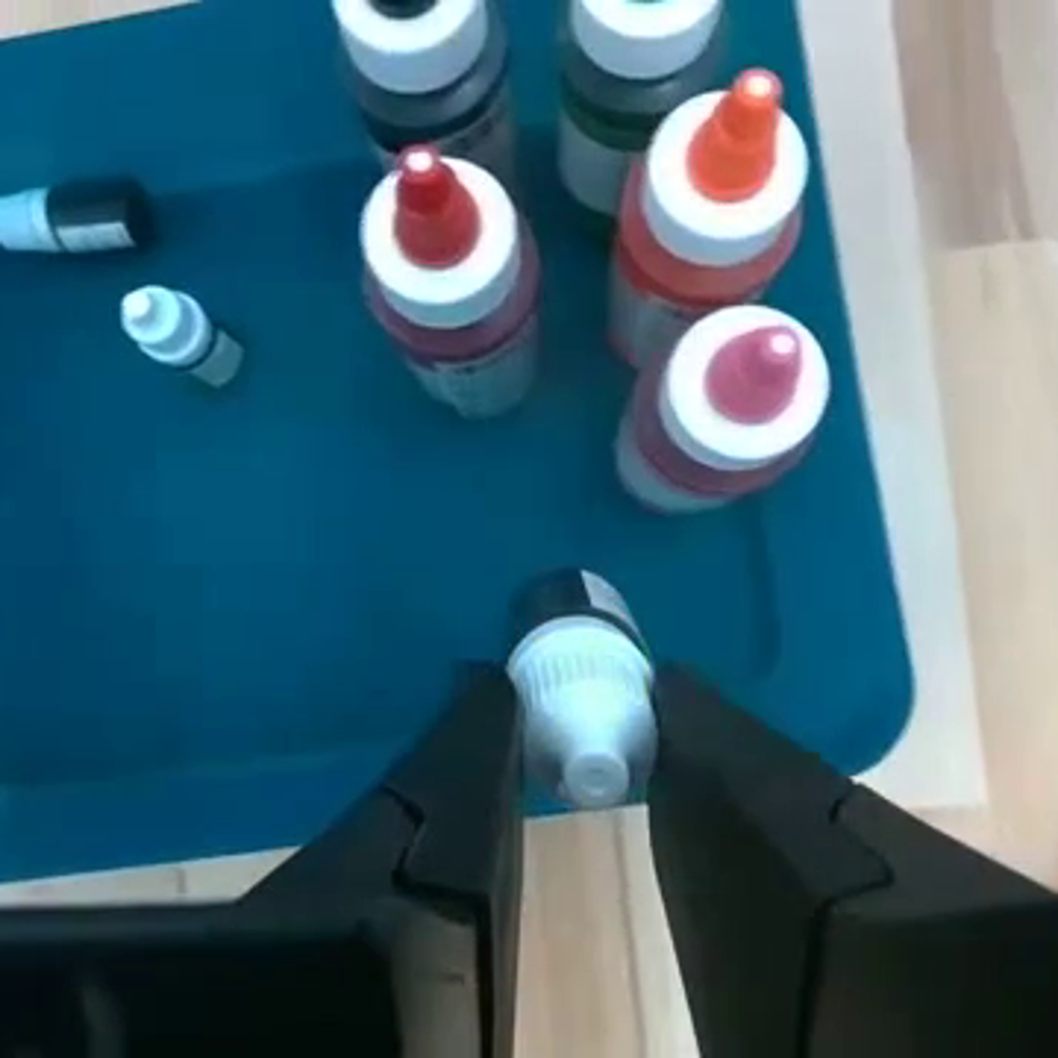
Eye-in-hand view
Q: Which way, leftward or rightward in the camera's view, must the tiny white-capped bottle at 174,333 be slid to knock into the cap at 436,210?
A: rightward
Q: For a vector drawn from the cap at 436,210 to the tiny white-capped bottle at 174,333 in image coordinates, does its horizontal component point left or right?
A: left
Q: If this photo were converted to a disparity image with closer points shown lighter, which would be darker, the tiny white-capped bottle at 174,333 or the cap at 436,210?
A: the tiny white-capped bottle
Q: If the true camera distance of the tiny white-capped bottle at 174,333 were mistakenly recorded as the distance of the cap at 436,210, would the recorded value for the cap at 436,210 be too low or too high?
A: too high
